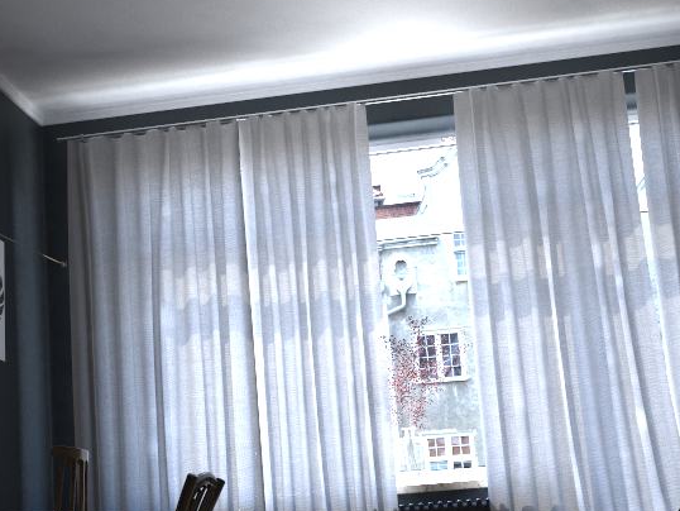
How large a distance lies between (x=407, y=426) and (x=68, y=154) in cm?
227

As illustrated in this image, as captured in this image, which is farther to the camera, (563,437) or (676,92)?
(676,92)

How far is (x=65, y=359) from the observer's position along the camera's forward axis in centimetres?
587

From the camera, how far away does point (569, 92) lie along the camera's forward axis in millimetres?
5668

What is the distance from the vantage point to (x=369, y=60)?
5.84m

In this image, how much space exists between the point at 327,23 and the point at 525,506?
2.46m

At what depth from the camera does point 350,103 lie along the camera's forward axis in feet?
18.9

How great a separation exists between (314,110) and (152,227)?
3.36ft

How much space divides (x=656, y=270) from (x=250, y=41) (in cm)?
224

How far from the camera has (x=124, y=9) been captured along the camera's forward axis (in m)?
5.08

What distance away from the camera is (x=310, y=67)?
19.3 ft

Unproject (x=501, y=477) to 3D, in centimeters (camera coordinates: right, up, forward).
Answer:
(77, -105, 528)

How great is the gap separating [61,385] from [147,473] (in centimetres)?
74

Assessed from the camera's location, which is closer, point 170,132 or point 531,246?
point 531,246

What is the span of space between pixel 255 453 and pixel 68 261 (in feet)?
4.62

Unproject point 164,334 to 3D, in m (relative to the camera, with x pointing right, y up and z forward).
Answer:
(-0.89, -0.40, 5.69)

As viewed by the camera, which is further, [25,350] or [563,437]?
[25,350]

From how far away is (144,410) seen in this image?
5.57 meters

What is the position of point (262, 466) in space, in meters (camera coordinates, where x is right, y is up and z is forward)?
(-0.38, -1.03, 5.40)

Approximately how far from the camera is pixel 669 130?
5515 millimetres

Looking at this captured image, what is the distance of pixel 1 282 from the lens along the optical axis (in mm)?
5142
